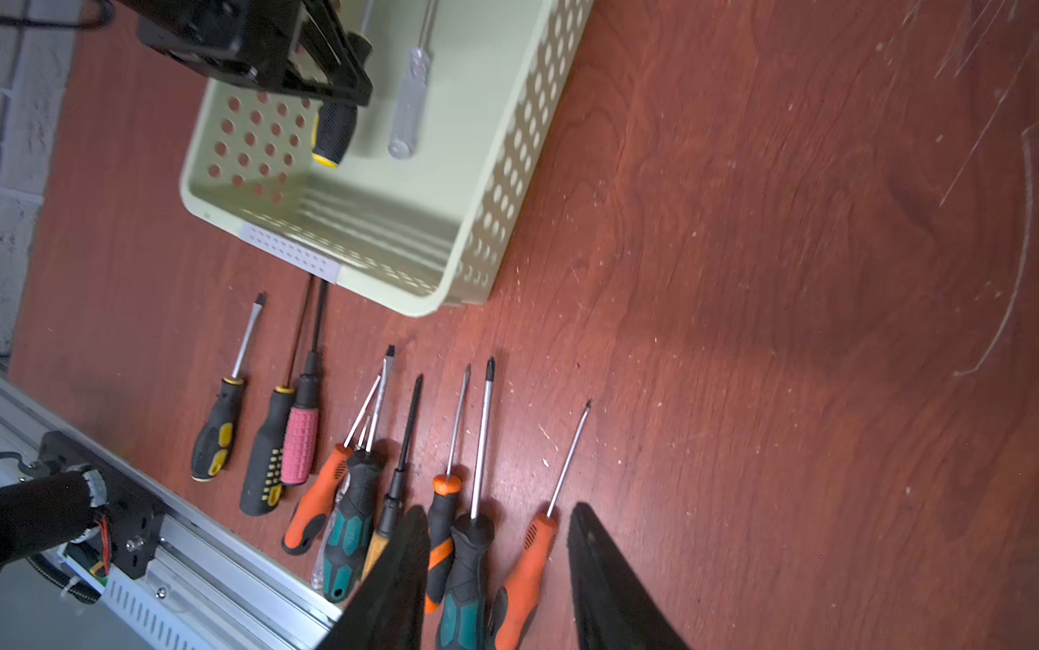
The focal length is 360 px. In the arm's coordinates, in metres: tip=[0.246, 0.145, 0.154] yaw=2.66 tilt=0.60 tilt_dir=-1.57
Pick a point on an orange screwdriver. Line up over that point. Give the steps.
Orange screwdriver: pixel (311, 511)
Spot straight below the gripper: (576, 419)
Gap right in the image ≈ -0.196 m
Gap up in the image ≈ -0.076 m
Image right, in the arm's axes = (cos(yaw), sin(yaw)) = (cos(2.66), sin(2.66)) = (-0.886, 0.463)
Image up, in the arm's axes = (-sin(yaw), cos(yaw)) = (-0.463, -0.886)
Move = gap right × image right + gap up × image up = -0.196 × (-0.886, 0.463) + (-0.076) × (-0.463, -0.886) = (0.209, -0.023) m
Target = tip + move = (0.246, 0.145) + (0.209, -0.023) = (0.455, 0.122) m
Length of the move = √(0.209² + (-0.023)²) = 0.210 m
Lined up before moving (within 0.02 m)? 0.210 ≥ 0.02, so no
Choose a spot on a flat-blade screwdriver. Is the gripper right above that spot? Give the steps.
Flat-blade screwdriver: pixel (445, 483)
Spot straight below the gripper: (576, 419)
Gap right in the image ≈ -0.087 m
Gap up in the image ≈ -0.045 m
Image right, in the arm's axes = (cos(yaw), sin(yaw)) = (cos(2.66), sin(2.66)) = (-0.886, 0.463)
Image up, in the arm's axes = (-sin(yaw), cos(yaw)) = (-0.463, -0.886)
Move = gap right × image right + gap up × image up = -0.087 × (-0.886, 0.463) + (-0.045) × (-0.463, -0.886) = (0.098, 0.000) m
Target = tip + move = (0.246, 0.145) + (0.098, 0.000) = (0.344, 0.145) m
Length of the move = √(0.098² + 0.000²) = 0.098 m
Lined up (within 0.02 m)? 0.098 ≥ 0.02, so no
